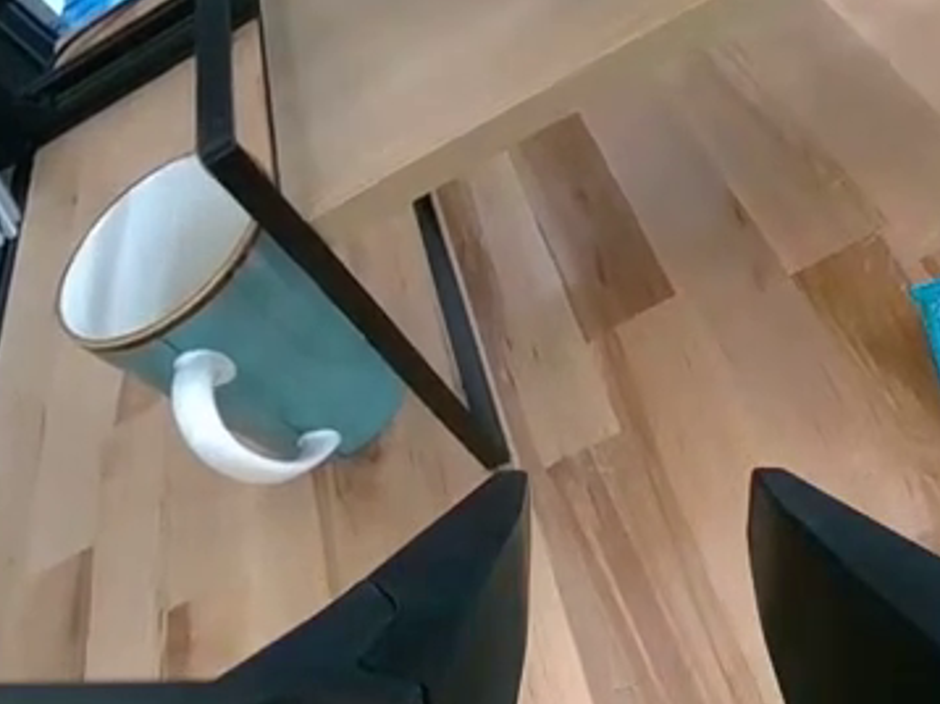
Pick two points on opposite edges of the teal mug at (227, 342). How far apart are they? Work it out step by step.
Real size ≈ 13.5 cm
Endpoints: (101, 216), (339, 453)
Size in pixels = sqrt((339 - 101)^2 + (453 - 216)^2) = 336 px
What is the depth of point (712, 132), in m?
0.41
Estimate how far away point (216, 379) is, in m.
0.31
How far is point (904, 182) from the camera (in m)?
0.35
